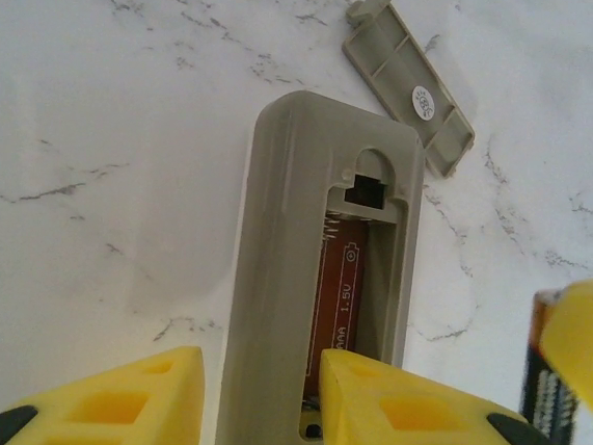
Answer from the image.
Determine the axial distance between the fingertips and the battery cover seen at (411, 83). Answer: 0.070 m
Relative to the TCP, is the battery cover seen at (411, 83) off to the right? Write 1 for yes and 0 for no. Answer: 1
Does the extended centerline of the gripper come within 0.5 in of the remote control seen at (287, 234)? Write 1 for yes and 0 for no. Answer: 0
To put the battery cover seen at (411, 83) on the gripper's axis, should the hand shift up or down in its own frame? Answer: up
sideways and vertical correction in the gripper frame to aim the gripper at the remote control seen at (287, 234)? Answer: 0.005 m right, 0.031 m up
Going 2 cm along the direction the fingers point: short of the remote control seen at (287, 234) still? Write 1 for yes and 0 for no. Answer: 0
